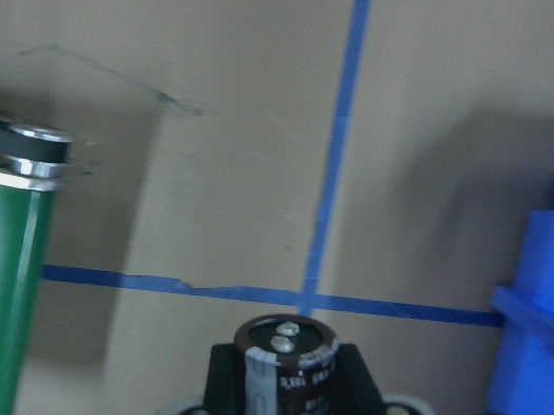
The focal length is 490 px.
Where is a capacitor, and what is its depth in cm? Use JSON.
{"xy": [288, 350], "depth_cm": 13.8}
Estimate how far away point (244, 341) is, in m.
0.143
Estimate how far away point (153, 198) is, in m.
0.299
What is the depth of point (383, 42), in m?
0.296
